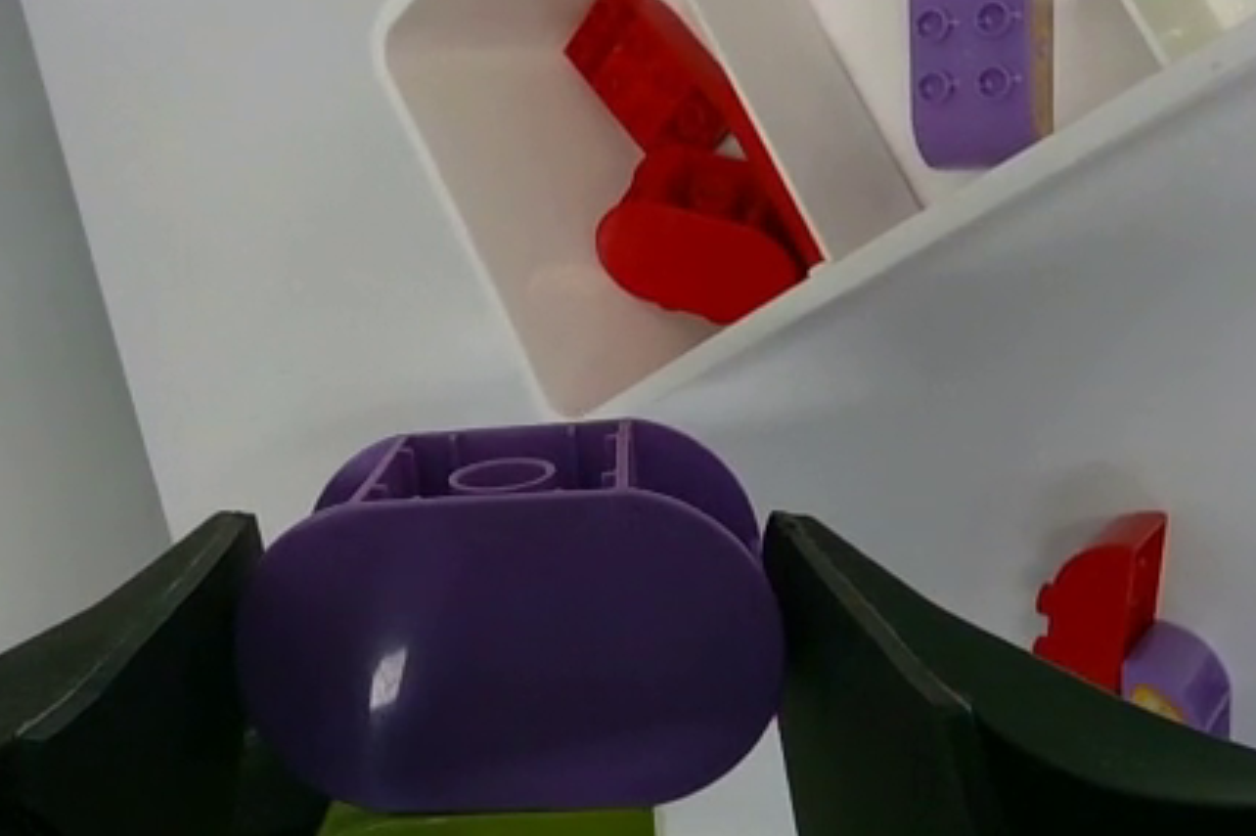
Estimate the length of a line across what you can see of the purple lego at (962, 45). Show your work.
Actual size ≈ 3.5 cm
Opposite edges: (911, 45), (1052, 45)
Apparent size = 1052 − 911 = 141 px
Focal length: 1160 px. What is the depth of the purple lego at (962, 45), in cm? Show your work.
Distance = focal length × actual size / apparent size = 1160 × 3.5 / 141 = 28.8 cm
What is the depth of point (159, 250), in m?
0.63
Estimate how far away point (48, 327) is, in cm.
75.4
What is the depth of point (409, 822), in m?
0.14
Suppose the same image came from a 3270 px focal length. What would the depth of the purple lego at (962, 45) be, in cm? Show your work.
Distance = focal length × actual size / apparent size = 3270 × 3.5 / 141 = 81.2 cm
